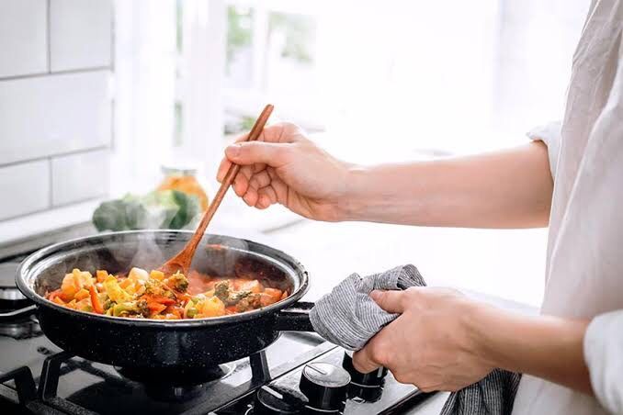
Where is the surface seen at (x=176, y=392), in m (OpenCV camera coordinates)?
(-0.16, 0.22, 1.03)

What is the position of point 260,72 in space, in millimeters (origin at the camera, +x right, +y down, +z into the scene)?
(-187, -492, 3154)

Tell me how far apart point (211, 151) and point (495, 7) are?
0.73 m

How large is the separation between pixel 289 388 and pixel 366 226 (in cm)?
94

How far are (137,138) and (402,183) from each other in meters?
0.75

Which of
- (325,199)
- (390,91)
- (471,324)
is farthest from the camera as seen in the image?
(390,91)

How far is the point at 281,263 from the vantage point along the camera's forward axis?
3.79ft

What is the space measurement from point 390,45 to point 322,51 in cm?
26

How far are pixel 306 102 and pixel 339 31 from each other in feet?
1.23

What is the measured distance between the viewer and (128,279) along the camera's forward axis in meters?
1.12

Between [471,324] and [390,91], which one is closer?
[471,324]

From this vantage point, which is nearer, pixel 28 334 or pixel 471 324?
pixel 471 324

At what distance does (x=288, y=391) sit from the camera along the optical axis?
1022mm

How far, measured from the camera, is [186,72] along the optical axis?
6.52ft

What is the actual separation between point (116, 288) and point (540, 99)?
1.24 metres

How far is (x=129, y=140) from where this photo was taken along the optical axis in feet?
5.90

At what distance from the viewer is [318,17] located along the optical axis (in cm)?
234

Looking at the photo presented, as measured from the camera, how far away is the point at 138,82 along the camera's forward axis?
1758 millimetres

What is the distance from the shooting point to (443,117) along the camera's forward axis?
2.13 meters

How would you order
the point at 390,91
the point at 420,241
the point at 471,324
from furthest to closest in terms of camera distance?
the point at 390,91, the point at 420,241, the point at 471,324

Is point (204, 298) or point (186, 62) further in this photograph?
point (186, 62)

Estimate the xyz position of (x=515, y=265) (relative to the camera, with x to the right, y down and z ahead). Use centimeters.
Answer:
(42, 12, 176)

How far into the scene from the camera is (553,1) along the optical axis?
6.16 feet
